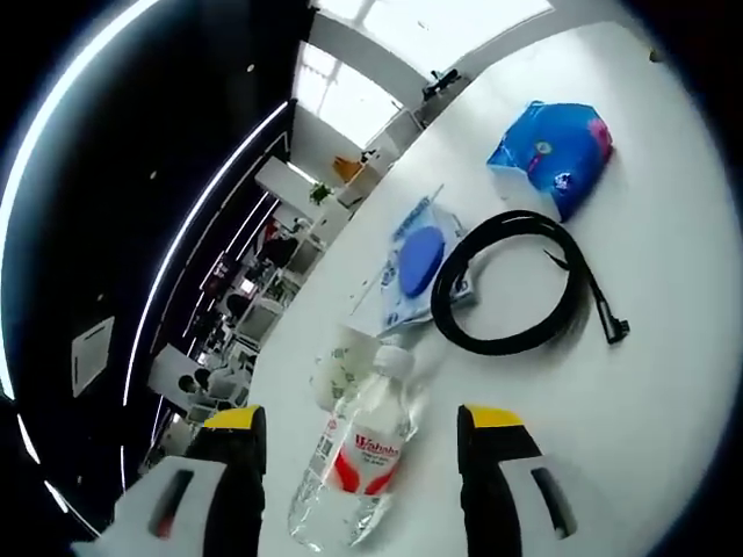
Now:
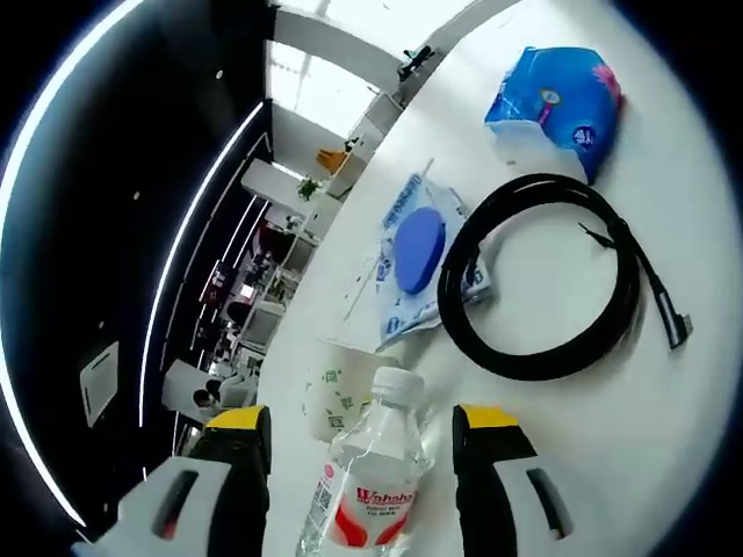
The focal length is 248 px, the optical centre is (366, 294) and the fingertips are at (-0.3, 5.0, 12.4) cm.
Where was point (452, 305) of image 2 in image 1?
[441, 305]
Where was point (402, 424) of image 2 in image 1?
[396, 393]
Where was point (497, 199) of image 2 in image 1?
[487, 226]
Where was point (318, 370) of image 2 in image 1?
[328, 348]
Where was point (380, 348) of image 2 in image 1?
[380, 335]
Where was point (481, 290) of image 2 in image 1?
[465, 295]
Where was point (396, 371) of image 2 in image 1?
[395, 349]
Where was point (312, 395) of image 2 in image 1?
[321, 368]
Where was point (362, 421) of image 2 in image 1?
[363, 388]
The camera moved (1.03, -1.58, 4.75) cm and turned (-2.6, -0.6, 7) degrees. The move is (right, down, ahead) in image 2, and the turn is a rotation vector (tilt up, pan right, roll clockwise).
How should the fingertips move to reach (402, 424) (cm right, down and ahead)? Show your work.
In image 1: (396, 393)
Lens distortion: too large to triangulate
Estimated depth ~ 13.3 cm
Right of the camera ~ 2.1 cm
Down from the camera ~ 7.8 cm
Offset = (right, down, depth) - fingertips = (2.1, 7.8, 13.3) - (-0.3, 5.0, 12.4) = (2.4, 2.8, 0.9) cm
Would the fingertips close on that exact spot? no
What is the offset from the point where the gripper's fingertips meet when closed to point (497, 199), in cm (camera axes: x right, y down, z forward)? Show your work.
In image 1: (487, 226)
Lens distortion: too large to triangulate
Estimated depth ~ 14.6 cm
Right of the camera ~ 9.1 cm
Down from the camera ~ -6.7 cm
Offset = (right, down, depth) - fingertips = (9.1, -6.7, 14.6) - (-0.3, 5.0, 12.4) = (9.4, -11.7, 2.2) cm
Would the fingertips close on that exact spot? no
